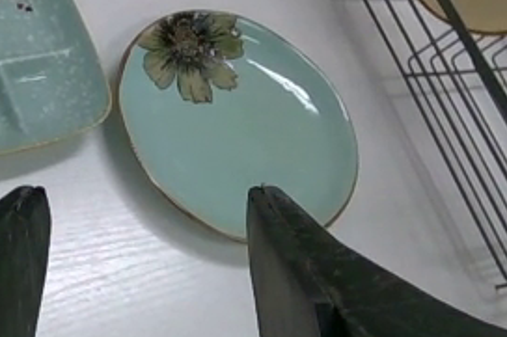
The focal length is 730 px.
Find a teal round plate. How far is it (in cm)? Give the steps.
Position in the image: (228, 112)
Edge pixels: (135, 43), (338, 212)
Size in pixels = sqrt((338 - 135)**2 + (212 - 43)**2) = 264 px
Actual size ~ 19.2 cm
Distance from the camera = focal length * actual size / size in pixels = 730 * 19.2 / 264 = 53.1 cm
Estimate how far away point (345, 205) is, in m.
0.538
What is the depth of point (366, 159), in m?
0.594
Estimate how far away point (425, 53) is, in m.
0.702
